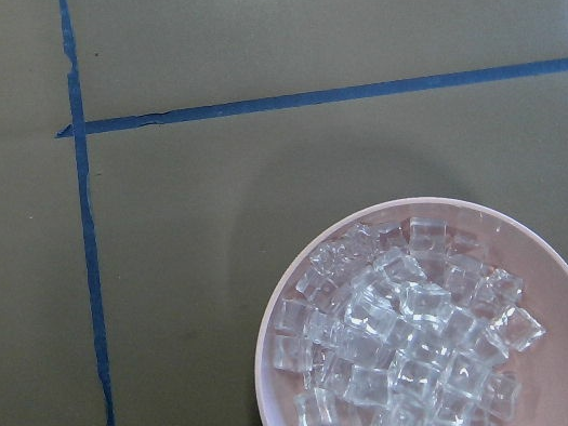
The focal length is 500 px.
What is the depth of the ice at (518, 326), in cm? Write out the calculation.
Actual size: about 2.4 cm
Opposite edges: (503, 340), (531, 316)
Size in pixels = sqrt((531 - 503)^2 + (340 - 316)^2) = 37 px
Depth = focal length * actual size / size in pixels = 500 * 2.4 / 37 = 32.4 cm
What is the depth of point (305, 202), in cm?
39.2
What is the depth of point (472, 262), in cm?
33.5
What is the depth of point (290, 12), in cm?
40.0
